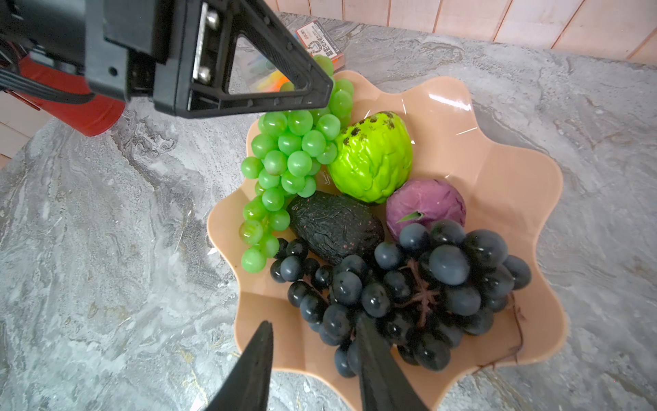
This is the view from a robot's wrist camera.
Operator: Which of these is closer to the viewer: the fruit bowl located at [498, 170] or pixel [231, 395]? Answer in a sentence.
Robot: Pixel [231, 395] is nearer the lens.
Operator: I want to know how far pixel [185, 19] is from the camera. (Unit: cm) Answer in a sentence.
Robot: That's 9.5 cm.
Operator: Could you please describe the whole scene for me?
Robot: A peach-coloured bowl with a wavy rim sits on a grey marbled surface, holding green grapes, dark grapes, a dark bumpy item that looks like an avocado, a bright green bumpy item and a round purple one. Parts of a black gripper reach in from the top left and the bottom edge. A red object is partly visible at the left, and pale pinkish panels run along the top.
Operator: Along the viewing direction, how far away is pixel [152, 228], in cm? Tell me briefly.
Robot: Somewhere near 29.0 cm.
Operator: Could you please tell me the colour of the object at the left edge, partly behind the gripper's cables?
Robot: Red
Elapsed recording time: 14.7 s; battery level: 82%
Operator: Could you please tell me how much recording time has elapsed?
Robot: 14.7 s
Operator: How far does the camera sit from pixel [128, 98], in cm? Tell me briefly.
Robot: Estimated at 9.4 cm.
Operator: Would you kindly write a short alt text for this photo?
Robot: A scalloped bowl of fruit-like items, including green and dark grapes, on a marbled surface beneath a black gripper.
